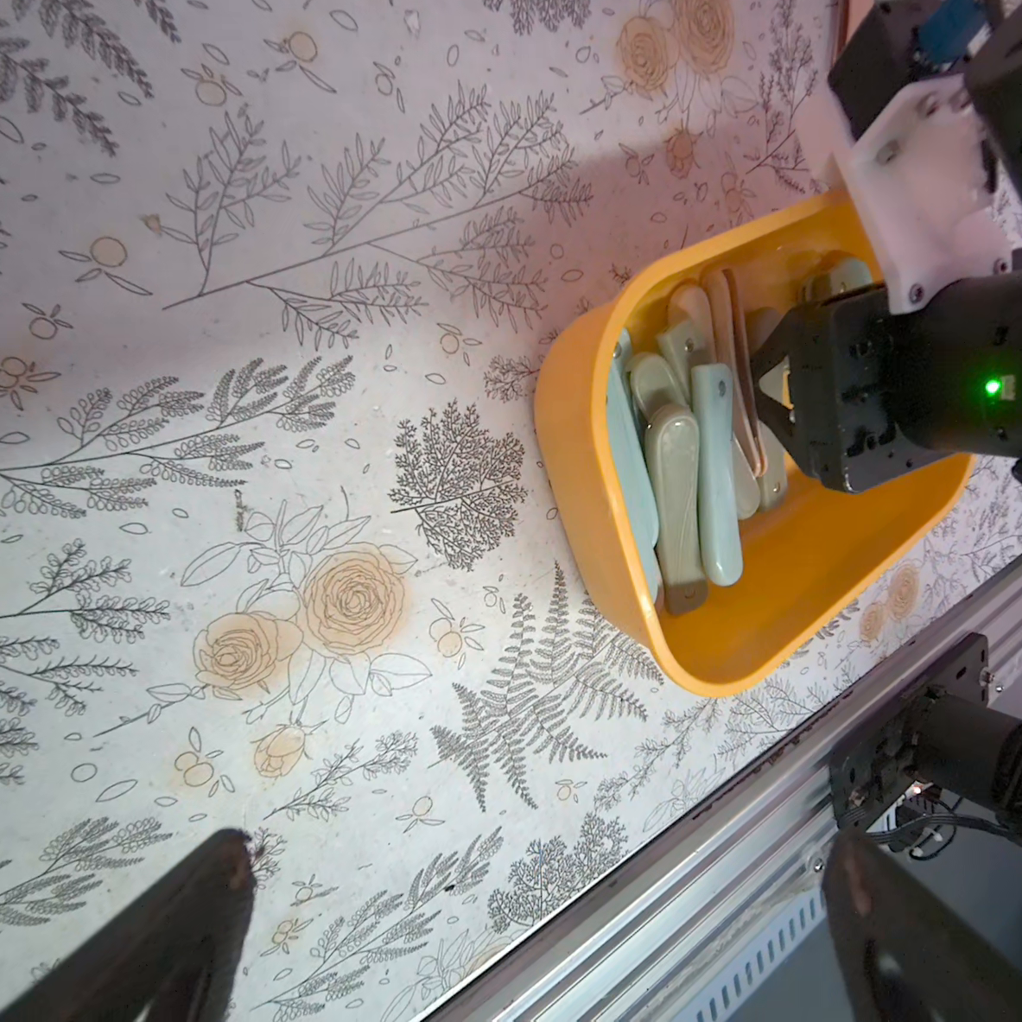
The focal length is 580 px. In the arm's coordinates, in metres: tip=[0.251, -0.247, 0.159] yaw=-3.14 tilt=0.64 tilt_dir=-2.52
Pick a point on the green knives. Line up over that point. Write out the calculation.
Green knives: pixel (718, 471)
Going straight down, the gripper lands at: (350, 623)
Error right in the picture ≈ 0.155 m
Error up in the picture ≈ 0.053 m
Picture right, in the arm's axes = (cos(yaw), sin(yaw)) = (cos(-3.14), sin(-3.14)) = (-1.000, -0.002)
Picture up, in the arm's axes = (-sin(yaw), cos(yaw)) = (0.002, -1.000)
Move = error right × picture right + error up × picture up = 0.155 × (-1.000, -0.002) + 0.053 × (0.002, -1.000) = (-0.155, -0.053) m
Target = tip + move = (0.251, -0.247) + (-0.155, -0.053) = (0.096, -0.300) m
Distance to move = √((-0.155)² + (-0.053)²) = 0.164 m
Already lined up (within 0.02 m)? 0.164 ≥ 0.02, so no
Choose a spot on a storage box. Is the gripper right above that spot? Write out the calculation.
Storage box: pixel (731, 648)
Going straight down, the gripper lands at: (350, 623)
Error right in the picture ≈ 0.154 m
Error up in the picture ≈ -0.021 m
Picture right, in the arm's axes = (cos(yaw), sin(yaw)) = (cos(-3.14), sin(-3.14)) = (-1.000, -0.002)
Picture up, in the arm's axes = (-sin(yaw), cos(yaw)) = (0.002, -1.000)
Move = error right × picture right + error up × picture up = 0.154 × (-1.000, -0.002) + (-0.021) × (0.002, -1.000) = (-0.154, 0.021) m
Target = tip + move = (0.251, -0.247) + (-0.154, 0.021) = (0.097, -0.226) m
Distance to move = √((-0.154)² + 0.021²) = 0.155 m
Lined up (within 0.02 m)? 0.155 ≥ 0.02, so no
